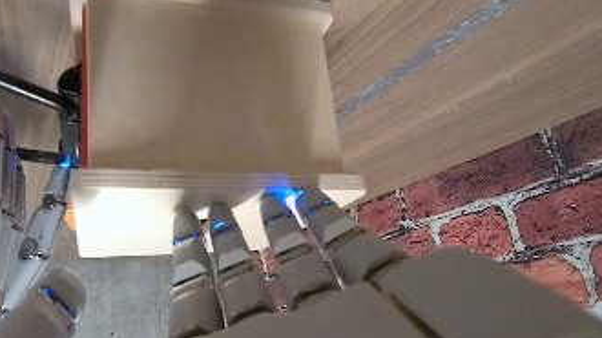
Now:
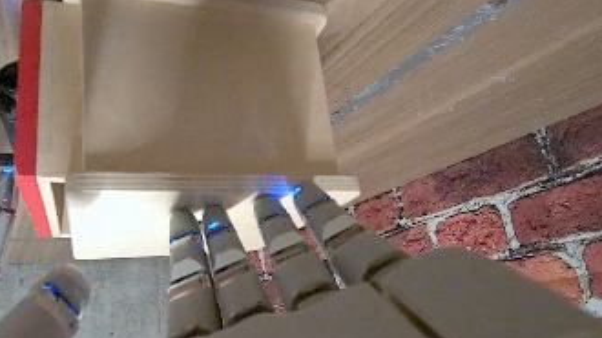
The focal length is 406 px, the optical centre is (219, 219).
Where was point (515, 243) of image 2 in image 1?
[520, 245]
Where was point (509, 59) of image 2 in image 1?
[516, 56]
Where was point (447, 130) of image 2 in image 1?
[452, 130]
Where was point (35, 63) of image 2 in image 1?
moved
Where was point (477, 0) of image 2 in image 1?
out of view
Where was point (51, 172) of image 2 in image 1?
moved
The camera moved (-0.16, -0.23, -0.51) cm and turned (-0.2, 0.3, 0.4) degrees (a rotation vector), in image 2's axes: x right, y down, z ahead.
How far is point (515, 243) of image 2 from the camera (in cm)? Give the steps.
Same point in image 1: (520, 245)
Lens distortion: small
Without the rotation = (520, 245) rotated by (0.2, -0.3, -0.4) degrees = (517, 241)
Disparity in x = 517 - 515 = 2 px, too small to triangulate
Depth ≈ 49.2 cm
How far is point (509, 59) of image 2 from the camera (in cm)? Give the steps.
Same point in image 1: (516, 56)
Lens distortion: small, but non-square pixels can throw off triangulation
Depth ≈ 32.5 cm
